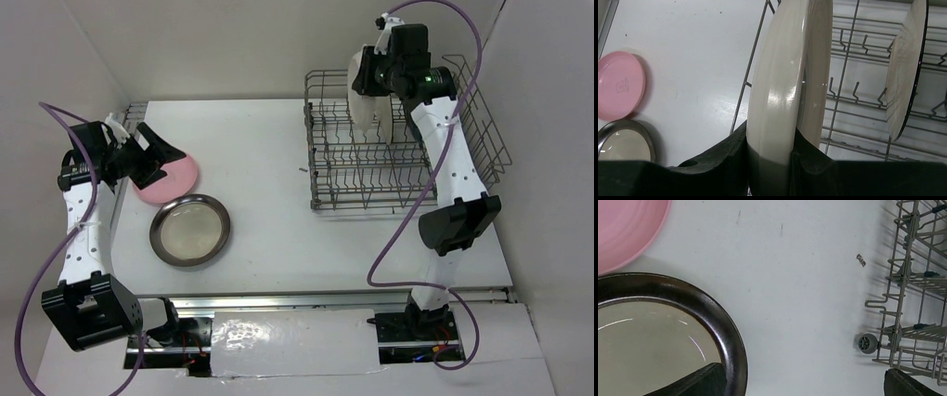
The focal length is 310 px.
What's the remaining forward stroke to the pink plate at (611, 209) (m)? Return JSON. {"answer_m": 0.181}
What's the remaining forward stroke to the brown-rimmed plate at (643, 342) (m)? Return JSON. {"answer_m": 0.105}
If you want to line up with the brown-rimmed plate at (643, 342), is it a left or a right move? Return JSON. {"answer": "left"}
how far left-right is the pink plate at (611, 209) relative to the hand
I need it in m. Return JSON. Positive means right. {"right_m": -0.180}
